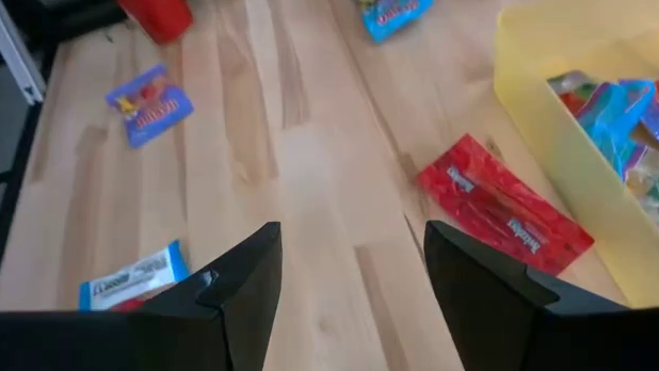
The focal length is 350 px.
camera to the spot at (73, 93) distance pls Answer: About 42.0 cm from the camera.
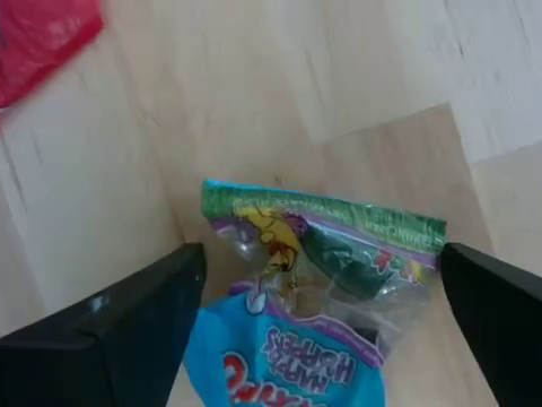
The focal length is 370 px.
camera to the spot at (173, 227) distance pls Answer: About 11.0 cm from the camera.
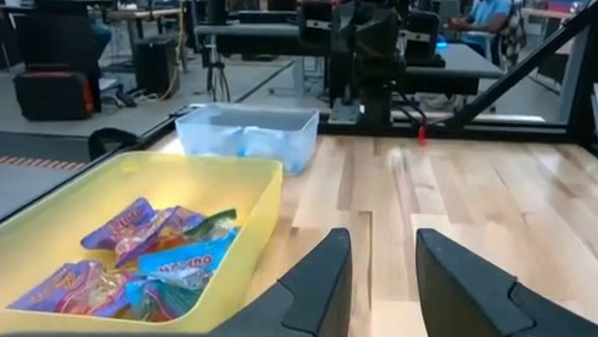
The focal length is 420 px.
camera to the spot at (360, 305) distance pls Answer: About 33.7 cm from the camera.
